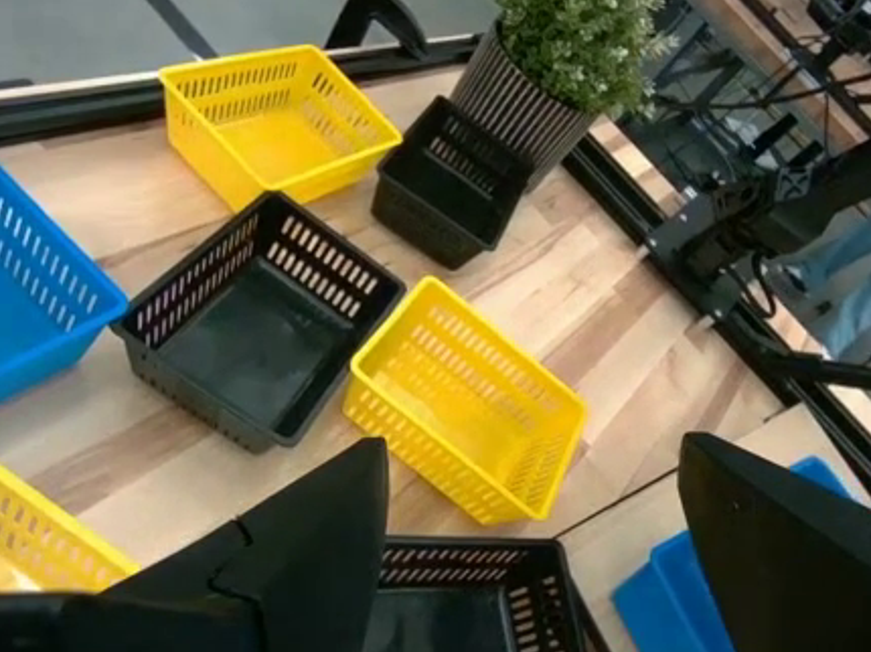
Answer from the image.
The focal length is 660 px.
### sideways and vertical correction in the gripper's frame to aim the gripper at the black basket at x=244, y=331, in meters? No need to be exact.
To center the black basket at x=244, y=331 on the tool axis, the gripper moves 0.16 m to the left and 0.08 m down.

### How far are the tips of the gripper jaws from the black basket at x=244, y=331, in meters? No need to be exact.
0.36 m away.

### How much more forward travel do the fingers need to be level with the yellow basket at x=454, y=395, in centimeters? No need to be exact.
36 cm in the pointing direction.

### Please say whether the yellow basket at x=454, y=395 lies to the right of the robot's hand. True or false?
False.

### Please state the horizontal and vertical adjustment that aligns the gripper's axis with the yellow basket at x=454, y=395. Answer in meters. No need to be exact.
Move 0.02 m to the left and 0.14 m down.

